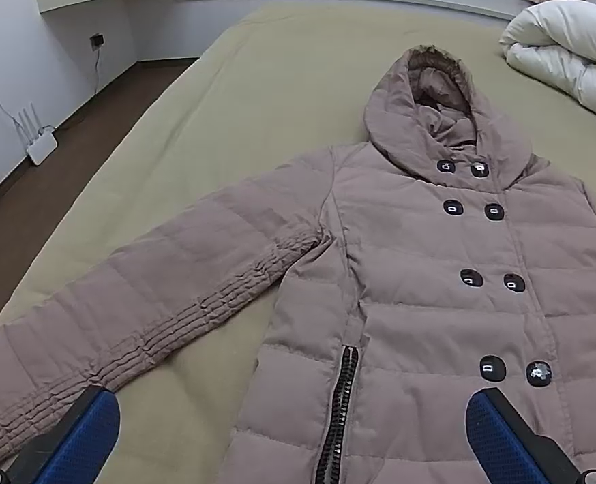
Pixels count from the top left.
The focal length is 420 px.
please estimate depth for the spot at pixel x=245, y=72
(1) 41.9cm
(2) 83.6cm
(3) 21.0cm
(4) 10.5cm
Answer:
(2) 83.6cm
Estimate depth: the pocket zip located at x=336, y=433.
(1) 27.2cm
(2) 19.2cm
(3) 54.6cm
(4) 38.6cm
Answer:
(1) 27.2cm
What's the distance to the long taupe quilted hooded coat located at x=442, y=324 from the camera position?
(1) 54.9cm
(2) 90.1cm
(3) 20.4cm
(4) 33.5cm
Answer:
(4) 33.5cm
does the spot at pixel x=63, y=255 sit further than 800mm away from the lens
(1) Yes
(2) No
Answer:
(2) No
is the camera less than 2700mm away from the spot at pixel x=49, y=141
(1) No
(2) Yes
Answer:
(2) Yes
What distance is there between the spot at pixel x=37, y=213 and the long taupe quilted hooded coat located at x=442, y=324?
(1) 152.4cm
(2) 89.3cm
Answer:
(1) 152.4cm
